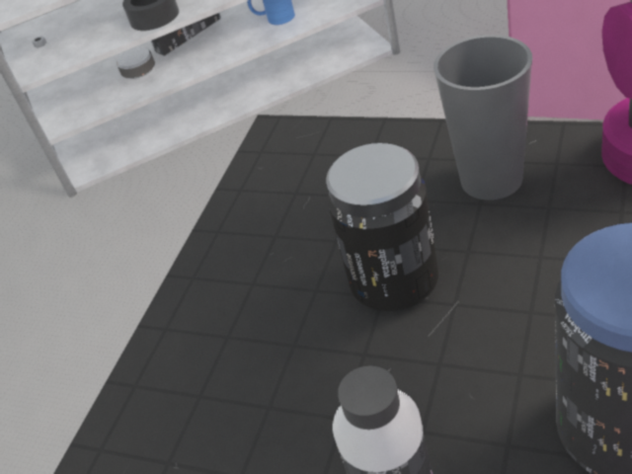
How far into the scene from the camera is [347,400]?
41.6 cm

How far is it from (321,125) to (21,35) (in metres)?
1.364

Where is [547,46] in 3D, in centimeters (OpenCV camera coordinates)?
(45.6, -37.4, 162.4)

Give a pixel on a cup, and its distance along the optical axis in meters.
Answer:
(486, 111), 0.571 meters

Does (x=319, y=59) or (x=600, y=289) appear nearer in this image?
(x=600, y=289)

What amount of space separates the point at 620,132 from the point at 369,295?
8.91 inches

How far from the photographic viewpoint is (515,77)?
0.559 metres

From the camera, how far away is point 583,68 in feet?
5.351

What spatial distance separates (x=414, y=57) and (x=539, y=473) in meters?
1.650

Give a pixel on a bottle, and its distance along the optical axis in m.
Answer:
(378, 426), 0.414 m

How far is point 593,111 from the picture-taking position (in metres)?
1.691

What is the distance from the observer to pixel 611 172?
24.67 inches

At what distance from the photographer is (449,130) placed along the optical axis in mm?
612

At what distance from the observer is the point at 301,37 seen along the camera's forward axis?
1911 millimetres

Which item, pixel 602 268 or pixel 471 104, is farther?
pixel 471 104

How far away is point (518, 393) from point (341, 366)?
0.117 metres

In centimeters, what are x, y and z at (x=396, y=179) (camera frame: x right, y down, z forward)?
(5.0, -3.6, 51.6)

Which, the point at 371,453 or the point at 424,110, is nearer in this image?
the point at 371,453

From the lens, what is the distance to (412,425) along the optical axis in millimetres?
426
